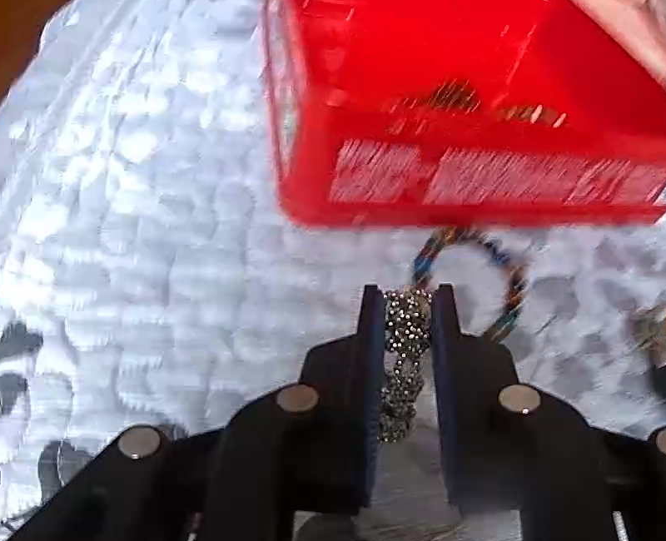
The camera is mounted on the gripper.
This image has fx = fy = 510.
I'd like to know which is nearer the camera: point (552, 341) or point (91, 24).
Point (552, 341) is closest.
Distance of point (118, 335) from the lens, in centimetres?
Its depth is about 17.8 centimetres.
ok so point (61, 324) and point (17, 96), which one is further away from the camera in this shot
Point (17, 96), by depth.
